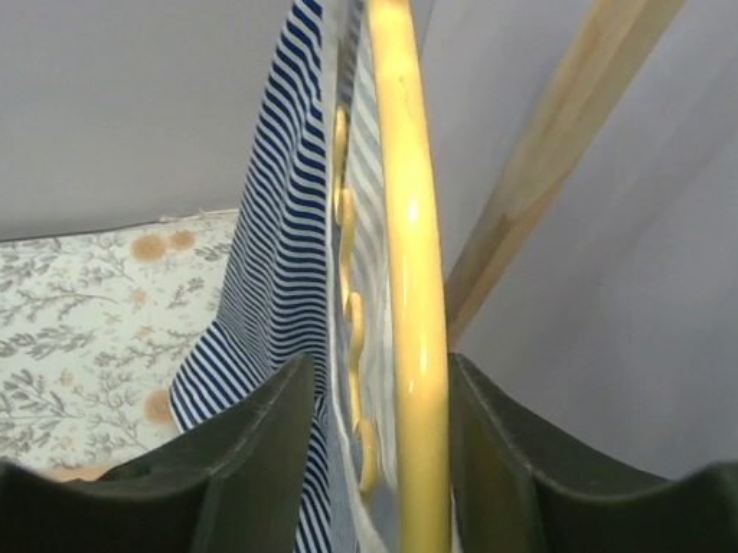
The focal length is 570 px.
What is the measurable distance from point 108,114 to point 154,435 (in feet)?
1.082

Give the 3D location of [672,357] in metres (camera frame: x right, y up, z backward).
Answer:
(0.140, -0.037, -0.254)

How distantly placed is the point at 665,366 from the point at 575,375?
8.3cm

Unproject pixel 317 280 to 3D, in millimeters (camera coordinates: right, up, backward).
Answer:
(-30, -2, -338)

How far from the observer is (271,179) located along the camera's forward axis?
32.3cm

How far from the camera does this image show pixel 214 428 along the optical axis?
0.093m

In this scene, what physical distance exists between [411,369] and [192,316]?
581mm

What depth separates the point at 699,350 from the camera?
0.238m

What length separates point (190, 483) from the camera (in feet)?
0.208

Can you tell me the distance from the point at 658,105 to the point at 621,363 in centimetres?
13.0

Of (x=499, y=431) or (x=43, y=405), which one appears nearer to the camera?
(x=499, y=431)

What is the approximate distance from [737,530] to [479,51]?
0.475 meters

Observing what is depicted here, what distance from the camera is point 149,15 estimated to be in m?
0.505

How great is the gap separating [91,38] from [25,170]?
19.0cm

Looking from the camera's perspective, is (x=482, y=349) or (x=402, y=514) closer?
(x=402, y=514)

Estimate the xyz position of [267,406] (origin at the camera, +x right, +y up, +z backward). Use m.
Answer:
(-0.018, -0.024, -0.103)

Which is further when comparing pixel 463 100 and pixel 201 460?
pixel 463 100

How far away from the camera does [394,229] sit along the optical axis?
117mm

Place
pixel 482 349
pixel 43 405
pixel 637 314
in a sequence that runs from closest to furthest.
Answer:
pixel 637 314 < pixel 482 349 < pixel 43 405

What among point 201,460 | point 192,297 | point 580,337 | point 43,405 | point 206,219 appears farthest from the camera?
point 206,219

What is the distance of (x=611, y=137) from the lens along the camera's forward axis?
284 mm

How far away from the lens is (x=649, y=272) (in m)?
0.266

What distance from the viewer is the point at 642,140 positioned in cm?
26.2
